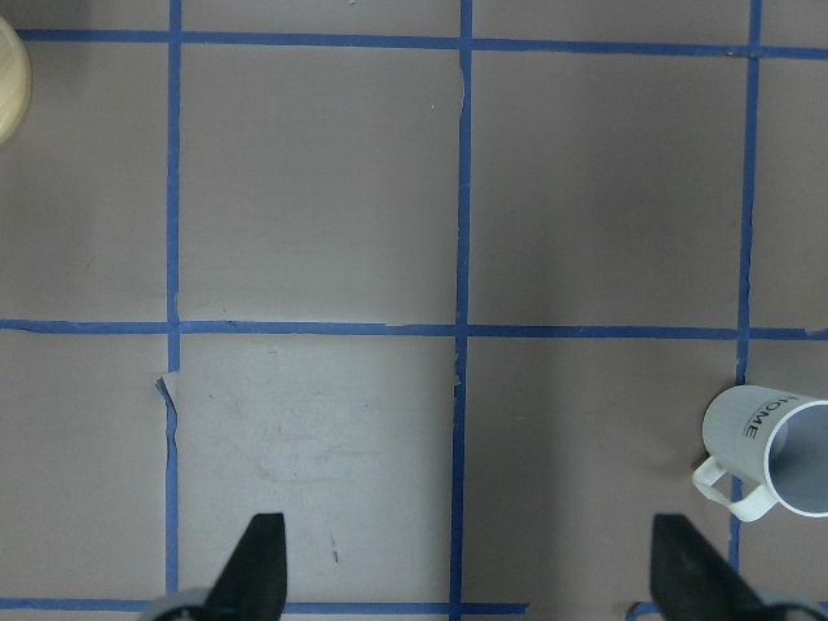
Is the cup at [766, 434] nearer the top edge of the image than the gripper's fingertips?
yes
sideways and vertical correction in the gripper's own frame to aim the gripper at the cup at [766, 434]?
right: 23.1cm, down: 5.7cm
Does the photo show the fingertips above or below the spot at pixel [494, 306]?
below
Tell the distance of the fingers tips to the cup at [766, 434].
about 35.0cm
